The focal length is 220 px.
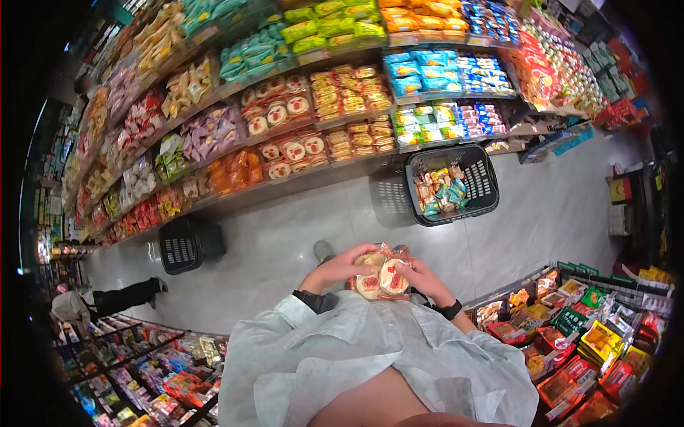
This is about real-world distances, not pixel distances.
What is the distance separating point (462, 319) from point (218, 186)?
1111 mm

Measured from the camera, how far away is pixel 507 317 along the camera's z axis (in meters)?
1.173

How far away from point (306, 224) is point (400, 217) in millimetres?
674

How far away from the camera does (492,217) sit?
1.375 meters

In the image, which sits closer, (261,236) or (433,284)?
(433,284)

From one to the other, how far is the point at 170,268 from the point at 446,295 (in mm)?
1850

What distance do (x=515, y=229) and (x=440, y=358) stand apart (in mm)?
1630

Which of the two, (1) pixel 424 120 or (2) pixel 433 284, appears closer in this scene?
(2) pixel 433 284

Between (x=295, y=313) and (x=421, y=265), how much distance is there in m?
0.301

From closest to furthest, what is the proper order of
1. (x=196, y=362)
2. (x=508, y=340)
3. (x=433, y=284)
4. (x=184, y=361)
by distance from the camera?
(x=433, y=284)
(x=508, y=340)
(x=184, y=361)
(x=196, y=362)

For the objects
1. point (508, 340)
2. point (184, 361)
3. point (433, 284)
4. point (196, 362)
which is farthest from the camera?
point (196, 362)

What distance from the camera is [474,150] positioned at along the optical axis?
104.9cm

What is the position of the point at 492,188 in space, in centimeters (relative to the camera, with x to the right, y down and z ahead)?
(79.2, -16.5, 102.1)

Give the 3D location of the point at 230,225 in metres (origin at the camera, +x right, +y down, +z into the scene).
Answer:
(-0.964, 0.056, 1.601)

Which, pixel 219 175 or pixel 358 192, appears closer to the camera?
pixel 219 175

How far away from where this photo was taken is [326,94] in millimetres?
717

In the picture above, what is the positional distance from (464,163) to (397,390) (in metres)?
1.363

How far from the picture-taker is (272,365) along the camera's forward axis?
23.6cm

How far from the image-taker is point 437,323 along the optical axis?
1.055ft

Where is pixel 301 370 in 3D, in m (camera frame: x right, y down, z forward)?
(-0.047, 0.148, 0.173)

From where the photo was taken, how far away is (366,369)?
0.640ft

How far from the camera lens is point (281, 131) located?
75.9cm

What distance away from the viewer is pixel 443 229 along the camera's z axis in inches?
57.73
